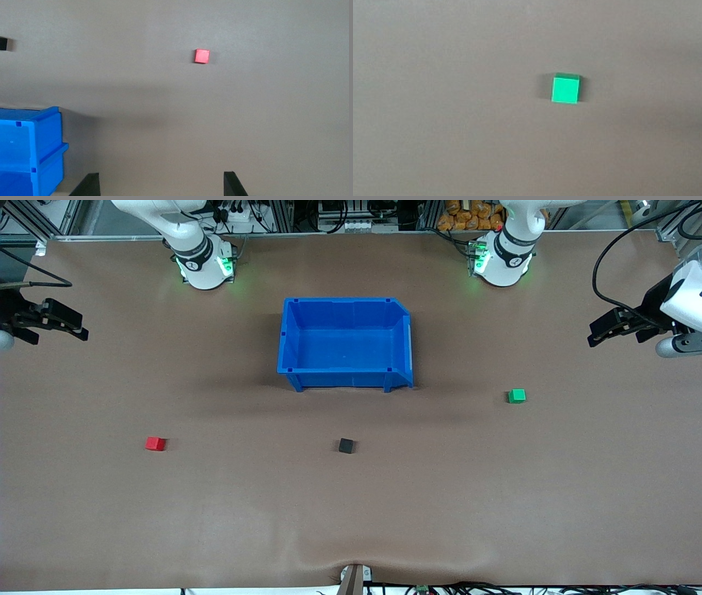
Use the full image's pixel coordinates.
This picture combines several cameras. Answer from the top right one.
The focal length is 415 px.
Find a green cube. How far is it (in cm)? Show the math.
Location: (565, 88)
Edge pixels: (564, 103), (567, 75)
Size in the image = √((567 - 564)² + (103 - 75)²) = 28 px
Actual size ≈ 4.0 cm
Distance from the camera = focal length × actual size / size in the image = 415 × 4.0 / 28 = 59.3 cm
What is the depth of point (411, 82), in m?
0.597
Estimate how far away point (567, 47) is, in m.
0.584
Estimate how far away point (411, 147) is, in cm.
61.6
